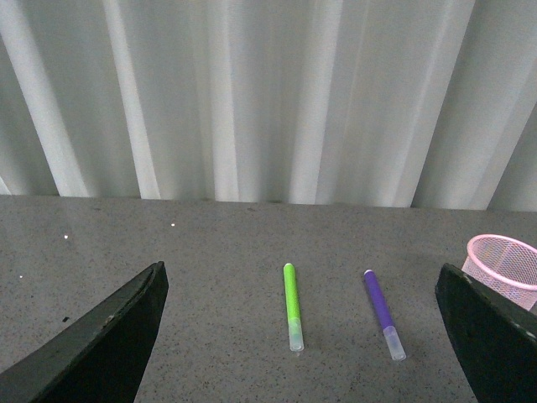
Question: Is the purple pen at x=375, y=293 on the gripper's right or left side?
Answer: Right!

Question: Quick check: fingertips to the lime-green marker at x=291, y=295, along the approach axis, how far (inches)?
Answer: Around 9.5 in to go.

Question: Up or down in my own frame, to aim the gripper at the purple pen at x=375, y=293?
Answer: It's down.

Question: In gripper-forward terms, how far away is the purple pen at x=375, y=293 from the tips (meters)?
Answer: That'd be 0.251 m.

